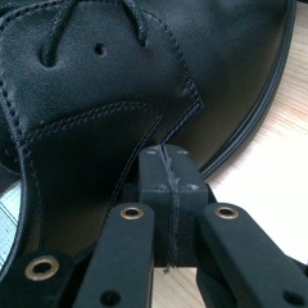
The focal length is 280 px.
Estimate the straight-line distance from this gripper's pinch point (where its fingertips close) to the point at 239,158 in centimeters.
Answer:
5.8

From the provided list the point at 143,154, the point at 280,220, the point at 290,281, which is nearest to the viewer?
the point at 290,281

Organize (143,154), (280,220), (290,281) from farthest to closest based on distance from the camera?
1. (280,220)
2. (143,154)
3. (290,281)

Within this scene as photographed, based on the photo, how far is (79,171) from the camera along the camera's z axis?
8.6cm

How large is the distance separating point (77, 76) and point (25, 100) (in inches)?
0.65

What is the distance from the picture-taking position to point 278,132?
0.155m

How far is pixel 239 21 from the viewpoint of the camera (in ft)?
0.449

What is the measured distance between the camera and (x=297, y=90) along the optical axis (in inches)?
6.37

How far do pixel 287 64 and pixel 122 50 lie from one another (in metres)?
0.123

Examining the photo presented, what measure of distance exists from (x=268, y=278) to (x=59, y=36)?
3.08 inches

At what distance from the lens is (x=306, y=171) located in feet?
0.474

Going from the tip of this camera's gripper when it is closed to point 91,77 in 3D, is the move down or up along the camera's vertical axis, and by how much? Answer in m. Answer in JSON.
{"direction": "up", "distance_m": 0.029}

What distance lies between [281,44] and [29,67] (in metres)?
0.143

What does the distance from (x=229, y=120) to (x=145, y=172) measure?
6.8 cm

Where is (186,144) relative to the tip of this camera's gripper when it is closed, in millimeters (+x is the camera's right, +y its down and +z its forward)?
(11, -11, 8)

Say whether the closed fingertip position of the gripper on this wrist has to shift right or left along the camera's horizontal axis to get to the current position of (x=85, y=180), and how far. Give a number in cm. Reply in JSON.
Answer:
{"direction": "left", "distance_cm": 2.5}

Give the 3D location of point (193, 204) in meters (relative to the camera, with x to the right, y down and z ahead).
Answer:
(0.011, 0.014, 0.080)

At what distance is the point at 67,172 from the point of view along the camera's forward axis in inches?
3.27

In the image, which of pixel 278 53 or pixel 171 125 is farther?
pixel 278 53

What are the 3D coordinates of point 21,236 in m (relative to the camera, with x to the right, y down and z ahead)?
(-0.039, 0.024, 0.079)

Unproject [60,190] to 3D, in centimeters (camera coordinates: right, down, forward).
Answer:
(-2.8, 1.1, 8.3)

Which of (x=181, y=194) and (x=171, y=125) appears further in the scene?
(x=171, y=125)

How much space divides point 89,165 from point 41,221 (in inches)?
0.85

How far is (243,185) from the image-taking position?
0.148 m

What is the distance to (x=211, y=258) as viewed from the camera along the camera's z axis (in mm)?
71

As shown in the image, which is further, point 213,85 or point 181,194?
point 213,85

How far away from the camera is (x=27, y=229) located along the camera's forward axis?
3.13 inches
